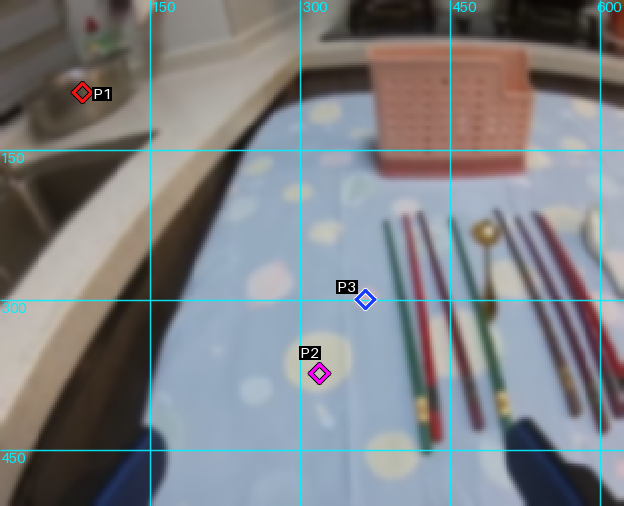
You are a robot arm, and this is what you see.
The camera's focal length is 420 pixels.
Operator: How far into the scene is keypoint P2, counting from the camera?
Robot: ~11.5 inches
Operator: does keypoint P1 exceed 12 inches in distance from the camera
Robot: yep
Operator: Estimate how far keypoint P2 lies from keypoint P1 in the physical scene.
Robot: ~29.3 inches
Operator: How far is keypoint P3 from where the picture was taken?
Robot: ~13.3 inches
